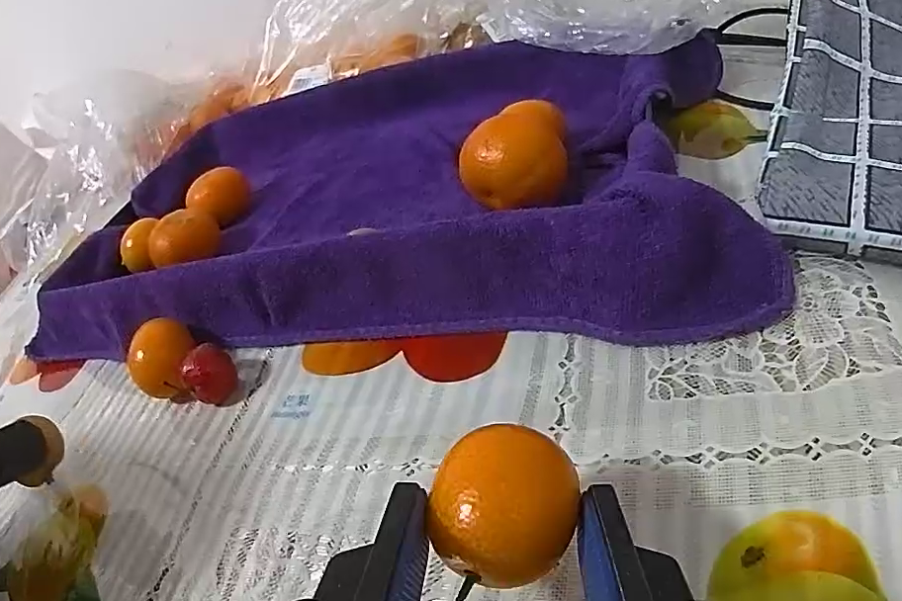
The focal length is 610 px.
**Which way does the purple towel seen at <642, 256> need to move, left or right, to be horizontally centred in the photo?**
Left

**Horizontally in the photo, is the path from the larger orange seen at <504, 492> to the purple towel seen at <642, 256> to the right or to the left?**
Right

**Along the camera's depth axis, is the larger orange seen at <504, 492> closer or farther than the purple towel seen at <642, 256>?**
Closer

**Is the width of the larger orange seen at <504, 492> under 4 centimetres?**
Yes

**For reaching the larger orange seen at <504, 492>, does the purple towel seen at <642, 256> go up or down in the picture?**
Down

